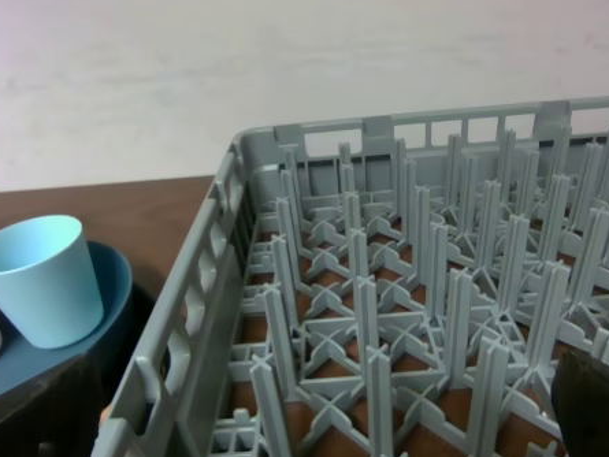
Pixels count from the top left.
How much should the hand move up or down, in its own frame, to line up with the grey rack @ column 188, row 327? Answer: Move 3.6 in down.
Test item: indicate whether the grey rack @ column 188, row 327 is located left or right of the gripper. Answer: The answer is left.
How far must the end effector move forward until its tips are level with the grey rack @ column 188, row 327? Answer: Roughly 5.6 in.
